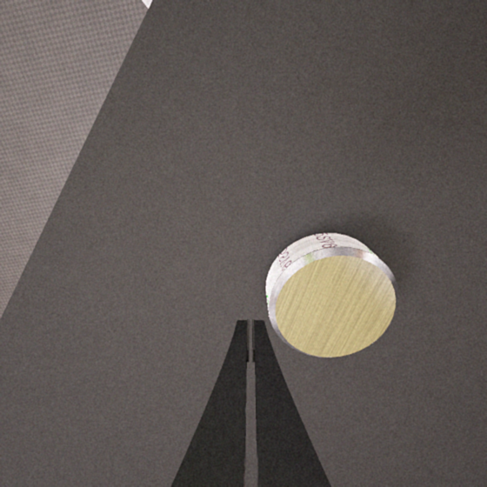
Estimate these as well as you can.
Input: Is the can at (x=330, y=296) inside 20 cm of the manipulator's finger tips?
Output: Yes
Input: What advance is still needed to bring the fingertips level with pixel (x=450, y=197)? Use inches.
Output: I'd say 4.4 in.
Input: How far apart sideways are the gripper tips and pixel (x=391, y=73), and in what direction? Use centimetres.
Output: From here, 8.2 cm right.
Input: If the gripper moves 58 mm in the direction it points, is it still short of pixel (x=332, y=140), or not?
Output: Yes
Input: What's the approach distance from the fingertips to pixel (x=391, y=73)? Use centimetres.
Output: Approximately 11.0 cm.
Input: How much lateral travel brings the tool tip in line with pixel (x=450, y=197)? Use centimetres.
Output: Roughly 13.5 cm right.
